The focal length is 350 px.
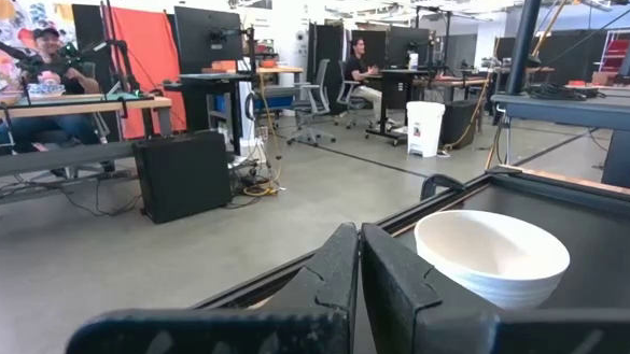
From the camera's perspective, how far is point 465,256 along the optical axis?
1.328ft

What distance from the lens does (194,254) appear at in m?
2.081

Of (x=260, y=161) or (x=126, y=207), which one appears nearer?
(x=126, y=207)

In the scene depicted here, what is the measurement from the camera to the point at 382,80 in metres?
4.420

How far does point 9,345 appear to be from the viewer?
145.1 cm

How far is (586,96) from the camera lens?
1045mm

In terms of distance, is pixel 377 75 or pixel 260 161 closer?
pixel 260 161

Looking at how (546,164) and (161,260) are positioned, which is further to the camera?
(546,164)

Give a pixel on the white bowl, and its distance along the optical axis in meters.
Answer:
[494, 256], 0.400 meters

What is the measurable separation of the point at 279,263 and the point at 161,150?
3.662 feet

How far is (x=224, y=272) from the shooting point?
74.97 inches

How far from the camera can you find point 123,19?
3613 millimetres

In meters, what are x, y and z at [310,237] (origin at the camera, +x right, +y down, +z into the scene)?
(-0.026, 0.391, 2.265)

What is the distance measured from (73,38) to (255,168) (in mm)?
2777

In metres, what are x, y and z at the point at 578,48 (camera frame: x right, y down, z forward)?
(3.075, -1.494, 3.911)

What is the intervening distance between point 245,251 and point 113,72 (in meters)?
1.800

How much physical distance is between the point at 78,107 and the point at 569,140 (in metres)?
5.409

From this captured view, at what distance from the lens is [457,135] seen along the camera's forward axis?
4276mm
